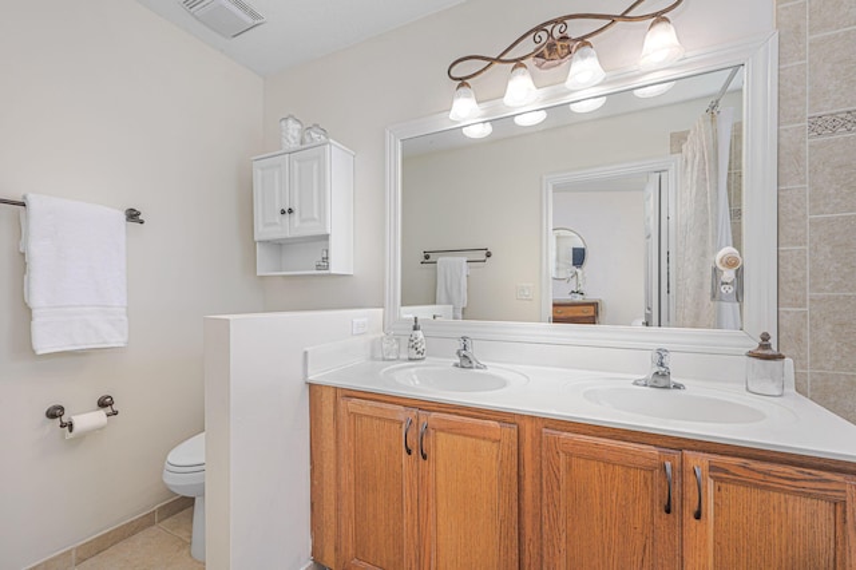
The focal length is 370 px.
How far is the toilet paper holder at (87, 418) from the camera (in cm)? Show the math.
Edge pixels: (45, 417), (114, 403)
Real span ≈ 29.2 cm
Apparent span = sqrt((114 - 45)^2 + (417 - 403)^2) = 70 px
Distance from the camera = focal length * real span / apparent span = 370 * 29.2 / 70 = 154.3 cm
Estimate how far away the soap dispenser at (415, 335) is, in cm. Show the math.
Edge pixels: (416, 316), (416, 360)
Real span ≈ 21.2 cm
Apparent span = 360 - 316 = 44 px
Distance from the camera = focal length * real span / apparent span = 370 * 21.2 / 44 = 178.3 cm
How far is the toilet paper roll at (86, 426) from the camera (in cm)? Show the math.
Edge pixels: (65, 432), (107, 420)
Real span ≈ 18.8 cm
Apparent span = sqrt((107 - 65)^2 + (432 - 420)^2) = 44 px
Distance from the camera = focal length * real span / apparent span = 370 * 18.8 / 44 = 158.1 cm
